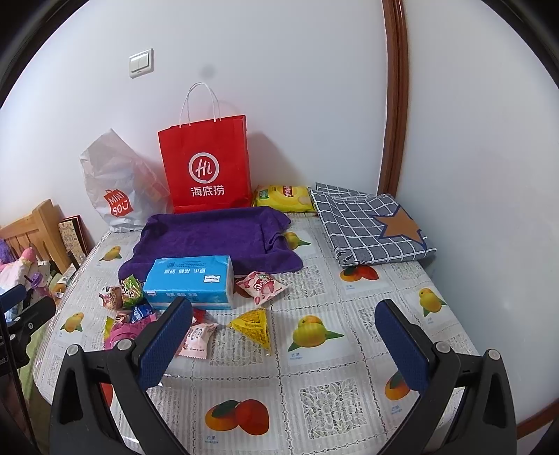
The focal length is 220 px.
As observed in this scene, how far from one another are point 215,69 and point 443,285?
860mm

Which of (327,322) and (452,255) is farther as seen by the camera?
(452,255)

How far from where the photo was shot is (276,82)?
0.497 meters

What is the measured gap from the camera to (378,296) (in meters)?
0.359

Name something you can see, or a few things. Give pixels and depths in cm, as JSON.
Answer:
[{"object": "pink strawberry packet", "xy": [262, 285], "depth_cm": 36.0}, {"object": "folded checked cloth", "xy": [366, 224], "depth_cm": 52.7}, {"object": "yellow chip bag", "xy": [283, 197], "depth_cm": 60.0}]

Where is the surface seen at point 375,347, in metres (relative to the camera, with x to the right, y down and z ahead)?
(0.136, 0.164, 0.273)

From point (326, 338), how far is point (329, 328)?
0.070 feet

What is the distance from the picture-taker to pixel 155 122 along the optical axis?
1.653ft

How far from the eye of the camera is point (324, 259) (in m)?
0.444

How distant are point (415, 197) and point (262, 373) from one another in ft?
2.002

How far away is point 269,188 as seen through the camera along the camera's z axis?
0.624 metres

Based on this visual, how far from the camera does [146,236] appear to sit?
45.8 cm

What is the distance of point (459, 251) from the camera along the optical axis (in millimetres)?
389

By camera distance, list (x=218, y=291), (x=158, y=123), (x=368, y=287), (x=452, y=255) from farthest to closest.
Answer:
(x=158, y=123)
(x=452, y=255)
(x=368, y=287)
(x=218, y=291)

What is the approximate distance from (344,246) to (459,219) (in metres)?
0.302

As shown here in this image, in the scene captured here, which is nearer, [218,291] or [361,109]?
[218,291]

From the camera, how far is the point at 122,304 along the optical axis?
0.303 metres

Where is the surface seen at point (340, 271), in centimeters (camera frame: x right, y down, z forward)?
(11.2, 6.6, 41.8)
